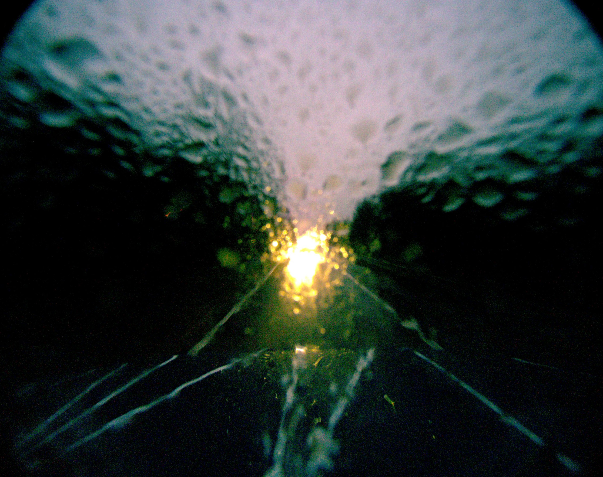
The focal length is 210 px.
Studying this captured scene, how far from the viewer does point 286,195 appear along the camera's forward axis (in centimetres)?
2664

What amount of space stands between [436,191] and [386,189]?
259 inches

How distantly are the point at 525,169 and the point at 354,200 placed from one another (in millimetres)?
29744

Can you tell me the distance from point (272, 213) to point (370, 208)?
24093 millimetres

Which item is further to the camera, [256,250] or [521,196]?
[256,250]

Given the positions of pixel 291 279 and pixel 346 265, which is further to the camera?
pixel 346 265

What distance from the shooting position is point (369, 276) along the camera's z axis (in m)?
8.81

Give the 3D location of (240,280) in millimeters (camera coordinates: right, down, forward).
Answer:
(-2731, 1741, 9349)

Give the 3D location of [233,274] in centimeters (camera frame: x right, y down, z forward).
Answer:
(-364, 179, 1118)

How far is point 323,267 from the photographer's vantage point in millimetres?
11373

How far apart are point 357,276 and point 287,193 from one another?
18305 millimetres

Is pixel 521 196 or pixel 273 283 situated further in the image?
pixel 521 196

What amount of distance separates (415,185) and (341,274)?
68.3 feet

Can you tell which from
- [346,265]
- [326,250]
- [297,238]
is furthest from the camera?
[297,238]

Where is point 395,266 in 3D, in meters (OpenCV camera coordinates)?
(5.21, 1.44, 11.90)

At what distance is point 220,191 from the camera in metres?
19.6

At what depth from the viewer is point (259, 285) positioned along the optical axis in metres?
7.59

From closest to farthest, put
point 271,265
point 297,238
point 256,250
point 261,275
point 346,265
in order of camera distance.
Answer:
point 261,275
point 346,265
point 271,265
point 256,250
point 297,238

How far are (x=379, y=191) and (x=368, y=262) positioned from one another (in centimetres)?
1526

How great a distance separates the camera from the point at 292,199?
79.8ft

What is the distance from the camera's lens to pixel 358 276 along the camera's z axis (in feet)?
29.0

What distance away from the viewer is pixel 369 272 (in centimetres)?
973

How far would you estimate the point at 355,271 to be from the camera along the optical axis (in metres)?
10.2
